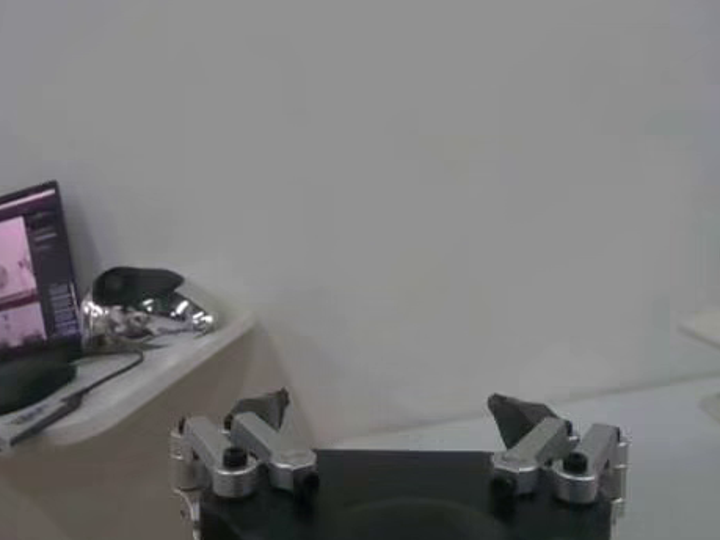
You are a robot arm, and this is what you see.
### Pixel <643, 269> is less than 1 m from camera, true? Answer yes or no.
Yes.

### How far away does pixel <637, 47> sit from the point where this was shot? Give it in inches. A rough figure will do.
24 in.

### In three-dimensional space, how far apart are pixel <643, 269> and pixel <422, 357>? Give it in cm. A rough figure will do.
31 cm.

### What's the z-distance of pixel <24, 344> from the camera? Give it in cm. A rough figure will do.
80 cm.

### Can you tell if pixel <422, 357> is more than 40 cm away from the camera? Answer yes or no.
Yes.

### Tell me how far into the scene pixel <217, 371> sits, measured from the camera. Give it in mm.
786 mm.

